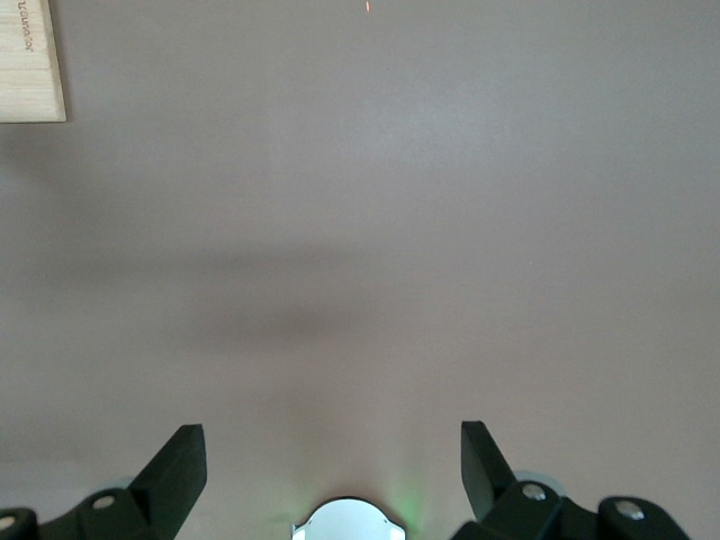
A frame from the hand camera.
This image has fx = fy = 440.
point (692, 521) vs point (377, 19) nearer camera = Point (377, 19).
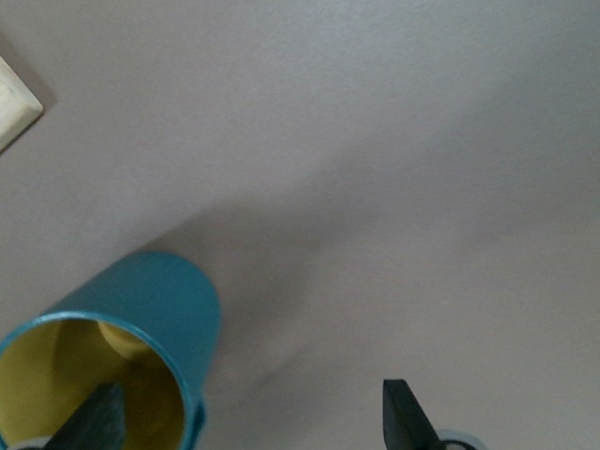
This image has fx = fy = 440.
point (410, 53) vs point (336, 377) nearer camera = Point (410, 53).
